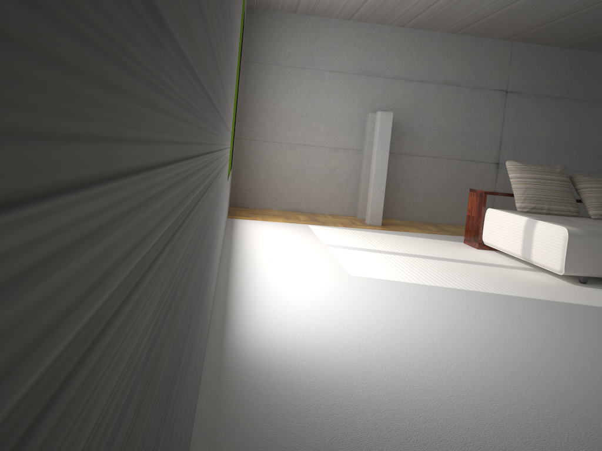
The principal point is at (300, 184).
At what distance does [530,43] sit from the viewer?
8.71m

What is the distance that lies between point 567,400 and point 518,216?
3506 mm

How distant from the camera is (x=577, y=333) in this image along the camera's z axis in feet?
10.9

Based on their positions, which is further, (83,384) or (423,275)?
(423,275)

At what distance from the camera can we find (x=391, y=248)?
5.80 m

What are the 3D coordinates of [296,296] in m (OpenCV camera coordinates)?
(-0.03, 0.77, 3.55)

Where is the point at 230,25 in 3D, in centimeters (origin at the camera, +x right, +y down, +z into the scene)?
(-27, -61, 199)

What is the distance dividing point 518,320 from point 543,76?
6.53 meters

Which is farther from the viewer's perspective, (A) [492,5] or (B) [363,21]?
(B) [363,21]

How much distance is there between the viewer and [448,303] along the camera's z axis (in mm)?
3725

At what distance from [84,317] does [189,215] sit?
2.03 ft

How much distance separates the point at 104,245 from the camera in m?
0.31

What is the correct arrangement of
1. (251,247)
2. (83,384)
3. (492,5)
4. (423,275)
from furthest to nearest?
(492,5), (251,247), (423,275), (83,384)

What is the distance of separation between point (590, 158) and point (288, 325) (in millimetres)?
7993

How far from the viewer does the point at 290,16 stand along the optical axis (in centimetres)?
821

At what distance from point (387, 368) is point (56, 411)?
2414mm

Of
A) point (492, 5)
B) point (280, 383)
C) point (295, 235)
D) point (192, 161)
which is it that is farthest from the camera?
point (492, 5)

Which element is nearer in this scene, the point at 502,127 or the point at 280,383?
the point at 280,383

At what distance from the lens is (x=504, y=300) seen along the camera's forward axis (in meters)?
3.98

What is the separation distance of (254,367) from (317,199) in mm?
6192

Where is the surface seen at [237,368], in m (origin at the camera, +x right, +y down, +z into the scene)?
(-0.28, 0.82, 2.31)

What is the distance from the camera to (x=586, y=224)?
5.28m

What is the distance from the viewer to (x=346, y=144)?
8.47m
